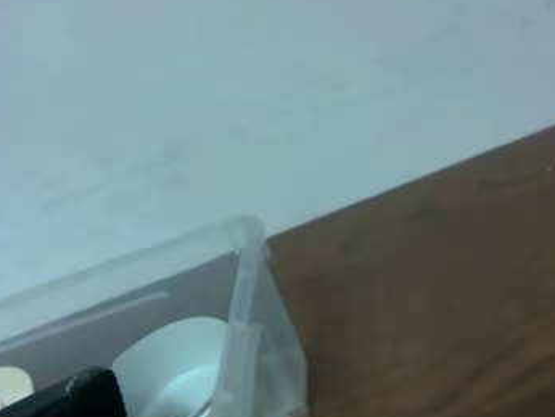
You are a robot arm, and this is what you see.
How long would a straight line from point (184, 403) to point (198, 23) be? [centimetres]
~35.7 centimetres
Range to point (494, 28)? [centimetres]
Somewhere near 53.9 centimetres.
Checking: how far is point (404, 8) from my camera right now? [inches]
Point (404, 8) sits about 21.0 inches away.
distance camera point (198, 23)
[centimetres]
Roughly 54.2 centimetres.
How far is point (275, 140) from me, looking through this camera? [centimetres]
It's about 59.7 centimetres away.
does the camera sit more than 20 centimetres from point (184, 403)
Yes
